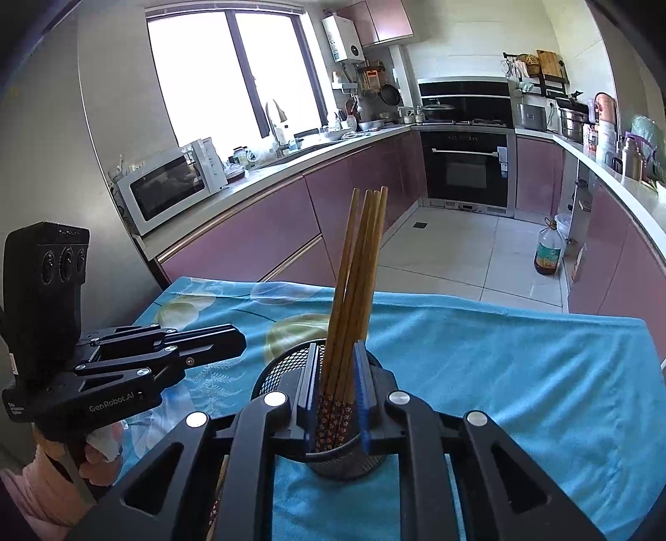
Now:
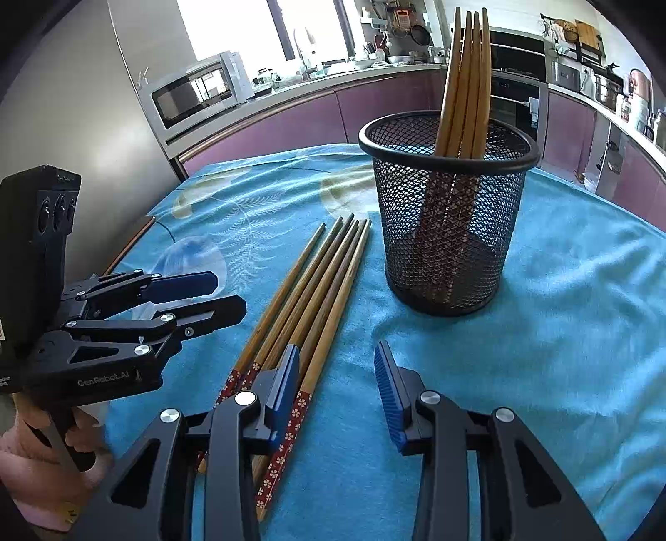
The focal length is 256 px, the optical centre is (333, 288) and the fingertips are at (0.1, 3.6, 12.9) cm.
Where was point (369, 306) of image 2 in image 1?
[287, 468]
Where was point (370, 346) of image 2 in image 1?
[286, 496]
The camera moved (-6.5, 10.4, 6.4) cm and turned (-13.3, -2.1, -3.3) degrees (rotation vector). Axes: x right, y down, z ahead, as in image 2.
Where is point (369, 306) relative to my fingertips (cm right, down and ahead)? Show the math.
Same point in image 1: (287, 468)
Lens distortion: too large to triangulate
Estimated depth ~ 16.0 cm
Right of the camera = (x - centre x) * depth / focal length = (369 - 333) * 16.0 / 256 = 2.2 cm
Down from the camera = (y - centre y) * depth / focal length = (306 - 288) * 16.0 / 256 = 1.1 cm
Offset = (right, down, depth) - fingertips = (2.2, 1.1, 16.0) - (0.1, 3.6, 12.9) = (2.1, -2.5, 3.1) cm
Between the fingers? no
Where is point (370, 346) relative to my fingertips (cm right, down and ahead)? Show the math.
Same point in image 1: (286, 496)
Lens distortion: too large to triangulate
Estimated depth ~ 14.1 cm
Right of the camera = (x - centre x) * depth / focal length = (370 - 333) * 14.1 / 256 = 2.0 cm
Down from the camera = (y - centre y) * depth / focal length = (346 - 288) * 14.1 / 256 = 3.2 cm
Offset = (right, down, depth) - fingertips = (2.0, 3.2, 14.1) - (0.1, 3.6, 12.9) = (1.9, -0.4, 1.2) cm
Between the fingers? maybe
